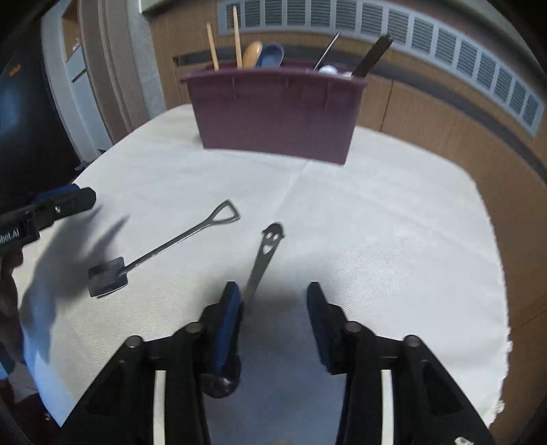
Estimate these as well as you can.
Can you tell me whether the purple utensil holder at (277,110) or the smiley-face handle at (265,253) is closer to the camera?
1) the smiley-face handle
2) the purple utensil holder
1
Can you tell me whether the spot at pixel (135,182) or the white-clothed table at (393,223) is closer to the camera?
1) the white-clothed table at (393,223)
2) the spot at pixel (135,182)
1
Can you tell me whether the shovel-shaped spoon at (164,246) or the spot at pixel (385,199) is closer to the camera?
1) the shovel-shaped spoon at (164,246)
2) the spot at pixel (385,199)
1
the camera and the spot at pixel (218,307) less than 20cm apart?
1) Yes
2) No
1
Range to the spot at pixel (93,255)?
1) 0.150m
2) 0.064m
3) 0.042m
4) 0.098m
1
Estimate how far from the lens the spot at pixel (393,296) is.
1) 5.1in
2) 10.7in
1
